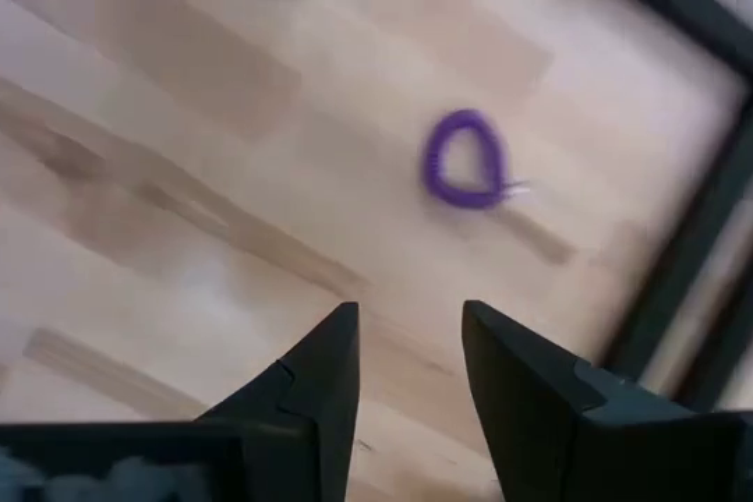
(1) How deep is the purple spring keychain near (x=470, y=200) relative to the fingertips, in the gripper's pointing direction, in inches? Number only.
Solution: 5.8
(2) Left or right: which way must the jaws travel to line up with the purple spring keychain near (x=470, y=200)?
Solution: right
